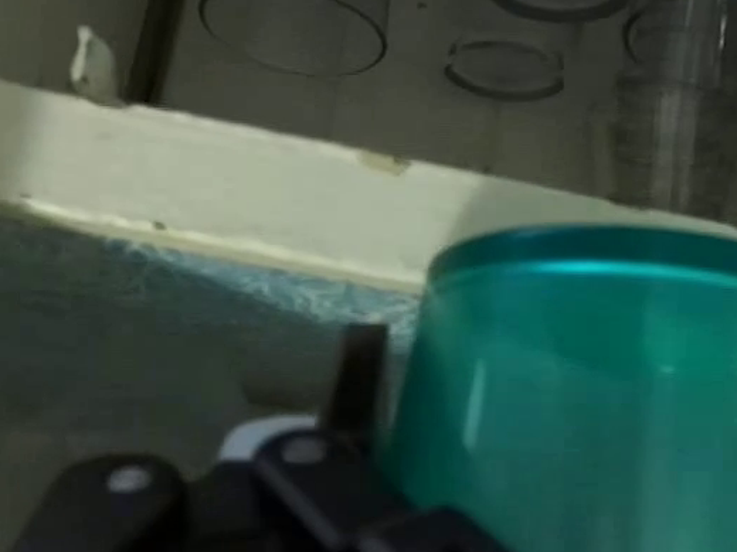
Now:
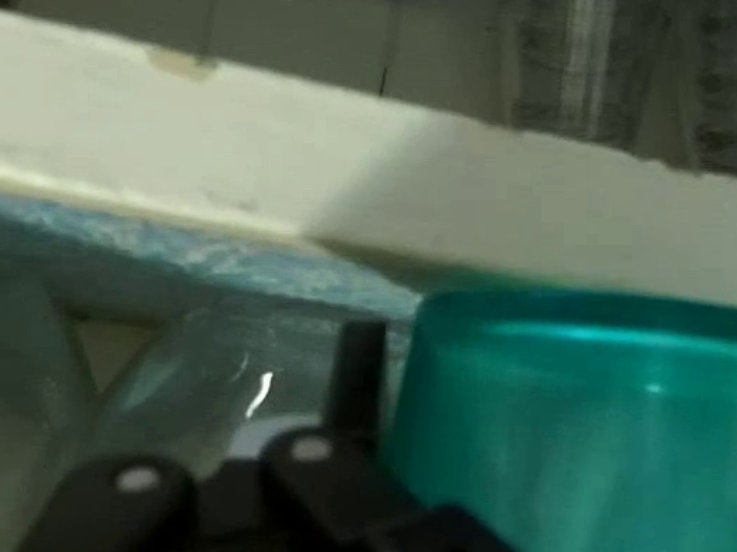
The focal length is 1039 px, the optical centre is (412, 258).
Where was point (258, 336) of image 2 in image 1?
hidden
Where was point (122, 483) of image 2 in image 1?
on the gripper
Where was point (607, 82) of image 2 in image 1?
[693, 175]
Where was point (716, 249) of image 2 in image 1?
out of view
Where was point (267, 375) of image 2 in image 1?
hidden
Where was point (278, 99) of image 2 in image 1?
[456, 189]
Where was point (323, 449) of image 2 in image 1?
on the gripper
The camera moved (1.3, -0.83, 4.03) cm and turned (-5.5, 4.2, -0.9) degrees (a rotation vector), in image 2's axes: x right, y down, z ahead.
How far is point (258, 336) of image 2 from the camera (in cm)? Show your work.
Same point in image 1: hidden, so can't triangulate
Depth ≈ 23.2 cm
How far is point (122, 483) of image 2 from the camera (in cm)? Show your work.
Same point in image 1: it moves with the camera, so can't triangulate
Depth ≈ 11.1 cm
